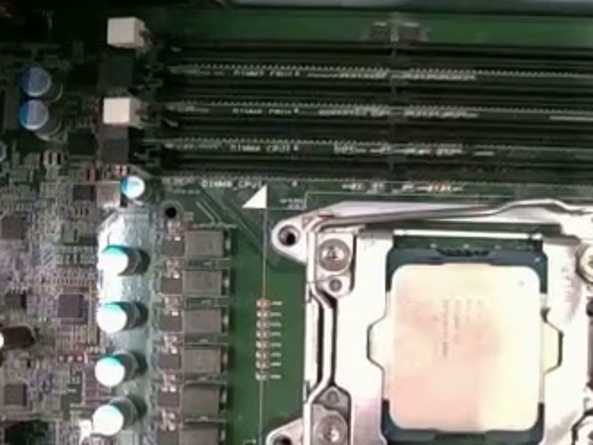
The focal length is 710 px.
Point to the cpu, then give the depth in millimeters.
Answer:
[464,343], 179 millimeters

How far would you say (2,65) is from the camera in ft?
0.671

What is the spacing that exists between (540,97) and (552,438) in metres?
0.090

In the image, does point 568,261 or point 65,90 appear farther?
point 65,90

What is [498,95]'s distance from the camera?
189 mm

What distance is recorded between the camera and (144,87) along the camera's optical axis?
0.188 m

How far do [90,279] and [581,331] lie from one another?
131 millimetres

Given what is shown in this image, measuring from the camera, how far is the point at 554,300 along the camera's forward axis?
0.179 meters

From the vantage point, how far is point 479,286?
0.590ft

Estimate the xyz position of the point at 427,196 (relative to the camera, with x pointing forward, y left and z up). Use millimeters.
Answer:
(190, -35, 7)

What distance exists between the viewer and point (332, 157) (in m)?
0.191

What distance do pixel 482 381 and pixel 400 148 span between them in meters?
0.065

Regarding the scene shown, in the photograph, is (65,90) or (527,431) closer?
(527,431)

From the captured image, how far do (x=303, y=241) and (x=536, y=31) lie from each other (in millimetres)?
85

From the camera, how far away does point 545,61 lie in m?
0.188

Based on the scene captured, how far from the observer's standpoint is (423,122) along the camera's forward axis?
0.623ft

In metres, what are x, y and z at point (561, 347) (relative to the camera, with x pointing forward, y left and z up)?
(0.178, -0.069, -0.032)
